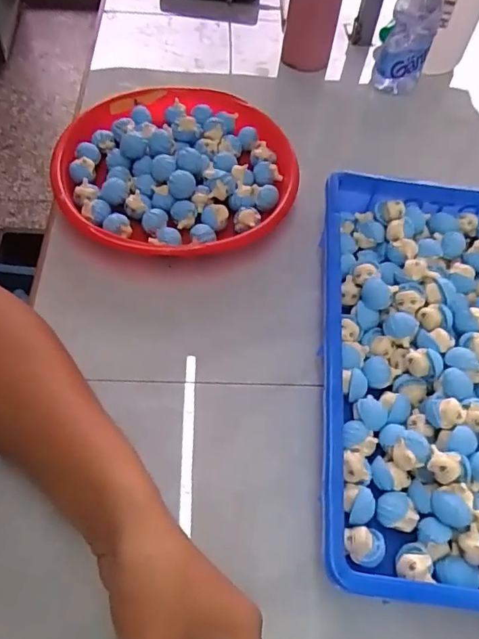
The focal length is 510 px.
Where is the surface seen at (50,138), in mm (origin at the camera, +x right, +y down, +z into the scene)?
(-612, -586, 1624)

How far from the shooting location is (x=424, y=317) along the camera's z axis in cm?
44.8

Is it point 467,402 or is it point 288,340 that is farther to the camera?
point 288,340

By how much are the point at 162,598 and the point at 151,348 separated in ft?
0.74

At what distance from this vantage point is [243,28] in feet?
2.52

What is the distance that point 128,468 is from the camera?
0.32 m

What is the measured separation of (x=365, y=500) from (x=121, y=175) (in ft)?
1.24

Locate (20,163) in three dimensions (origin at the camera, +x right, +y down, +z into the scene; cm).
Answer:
(-65.7, -46.8, 150.3)

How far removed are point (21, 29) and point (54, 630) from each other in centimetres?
205.7

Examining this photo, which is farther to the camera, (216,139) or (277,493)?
(216,139)

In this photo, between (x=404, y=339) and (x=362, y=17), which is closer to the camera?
(x=404, y=339)

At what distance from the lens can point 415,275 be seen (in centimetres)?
45.9

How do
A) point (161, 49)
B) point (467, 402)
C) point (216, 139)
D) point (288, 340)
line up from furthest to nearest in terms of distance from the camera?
point (161, 49), point (216, 139), point (288, 340), point (467, 402)

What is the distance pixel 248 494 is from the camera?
0.41 meters

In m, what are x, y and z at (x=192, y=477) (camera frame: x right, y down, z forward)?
(-0.038, 0.127, 0.416)

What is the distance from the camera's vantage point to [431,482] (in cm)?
39.2

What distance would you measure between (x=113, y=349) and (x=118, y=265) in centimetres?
8.1

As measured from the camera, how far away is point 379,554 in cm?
35.8

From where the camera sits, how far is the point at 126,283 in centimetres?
47.4

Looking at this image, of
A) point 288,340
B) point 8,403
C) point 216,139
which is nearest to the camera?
point 8,403

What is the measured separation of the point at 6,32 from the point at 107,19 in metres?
1.30

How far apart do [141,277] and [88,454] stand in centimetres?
20.1

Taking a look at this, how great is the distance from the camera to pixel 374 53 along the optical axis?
0.73 m
